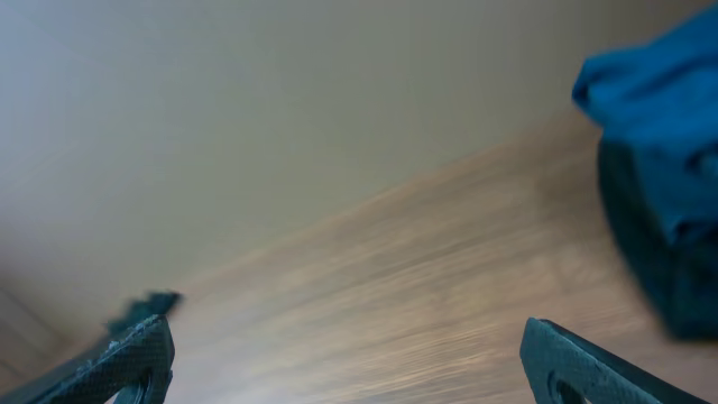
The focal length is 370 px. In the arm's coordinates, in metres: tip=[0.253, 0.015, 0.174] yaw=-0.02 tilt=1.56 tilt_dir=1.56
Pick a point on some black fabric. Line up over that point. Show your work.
Black fabric: pixel (674, 269)
Going straight down, the gripper lands: below the picture
Offset right in the picture ≈ 0.154 m
Offset up in the picture ≈ 0.131 m
Picture right, in the arm's axes = (cos(yaw), sin(yaw)) = (cos(-0.02), sin(-0.02)) = (1.000, -0.020)
Picture up, in the arm's axes = (-sin(yaw), cos(yaw)) = (0.020, 1.000)
Move = offset right * picture right + offset up * picture up = 0.154 * (1.000, -0.020) + 0.131 * (0.020, 1.000) = (0.157, 0.128) m
Goal = tip + move = (0.253, 0.015) + (0.157, 0.128) = (0.410, 0.143) m
Length of the move = sqrt(0.157^2 + 0.128^2) = 0.203 m
Lined up before moving (within 0.02 m)? 0.203 >= 0.02, so no
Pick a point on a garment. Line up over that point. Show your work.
Garment: pixel (646, 85)
Going straight down, the gripper lands: below the picture
Offset right in the picture ≈ 0.206 m
Offset up in the picture ≈ 0.208 m
Picture right, in the arm's axes = (cos(yaw), sin(yaw)) = (cos(-0.02), sin(-0.02)) = (1.000, -0.020)
Picture up, in the arm's axes = (-sin(yaw), cos(yaw)) = (0.020, 1.000)
Move = offset right * picture right + offset up * picture up = 0.206 * (1.000, -0.020) + 0.208 * (0.020, 1.000) = (0.210, 0.204) m
Goal = tip + move = (0.253, 0.015) + (0.210, 0.204) = (0.463, 0.219) m
Length of the move = sqrt(0.210^2 + 0.204^2) = 0.293 m
Lined up before moving (within 0.02 m)? 0.293 >= 0.02, so no
